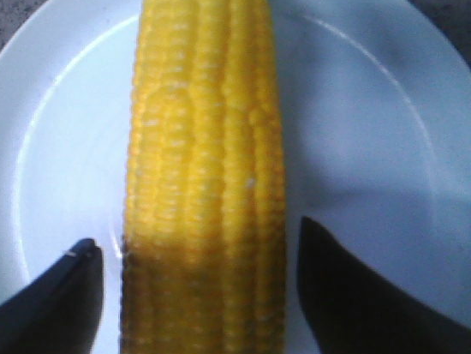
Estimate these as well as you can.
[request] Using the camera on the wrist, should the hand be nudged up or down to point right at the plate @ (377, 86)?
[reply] Up.
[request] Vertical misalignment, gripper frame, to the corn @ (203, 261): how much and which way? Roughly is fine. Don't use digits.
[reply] Up one centimetre.
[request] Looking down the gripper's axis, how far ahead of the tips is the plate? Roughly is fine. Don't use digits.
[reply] Three centimetres.
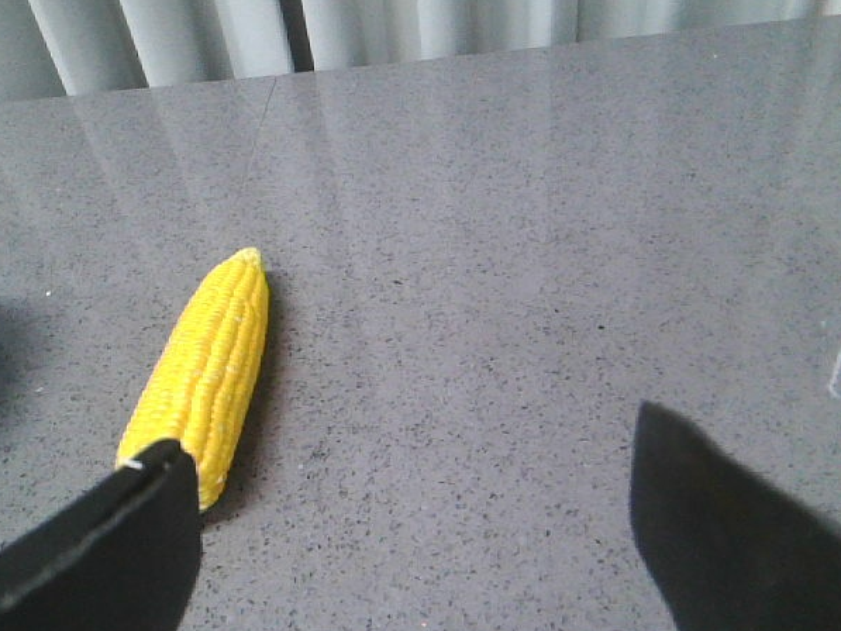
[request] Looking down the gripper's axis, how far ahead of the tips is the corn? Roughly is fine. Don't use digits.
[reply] Seventeen centimetres.
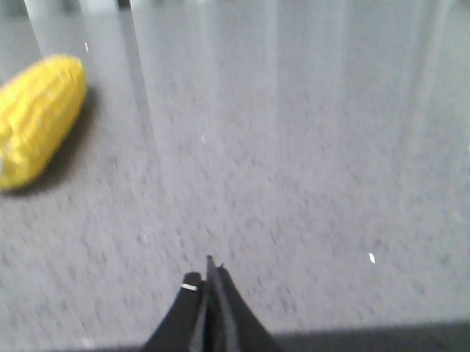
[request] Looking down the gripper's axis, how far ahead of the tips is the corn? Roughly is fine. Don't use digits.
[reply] Fourteen centimetres.
